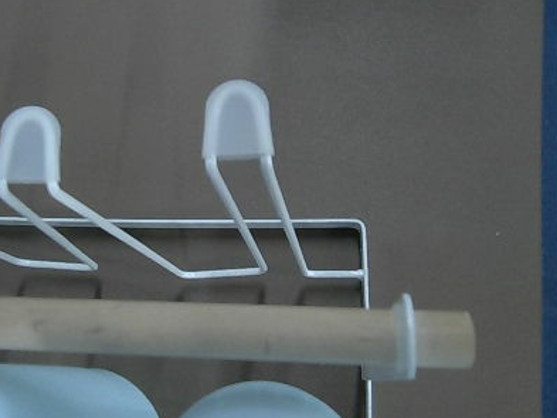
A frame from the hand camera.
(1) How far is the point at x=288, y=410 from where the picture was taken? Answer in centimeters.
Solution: ~17.3 cm.
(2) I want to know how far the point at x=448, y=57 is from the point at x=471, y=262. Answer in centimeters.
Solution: ~11.1 cm.
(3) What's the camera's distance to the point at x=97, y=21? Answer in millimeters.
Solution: ~378 mm.
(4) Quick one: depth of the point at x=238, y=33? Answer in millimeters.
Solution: ~371 mm.
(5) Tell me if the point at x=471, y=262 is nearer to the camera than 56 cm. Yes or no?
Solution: Yes.
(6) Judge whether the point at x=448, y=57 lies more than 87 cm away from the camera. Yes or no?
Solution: No.
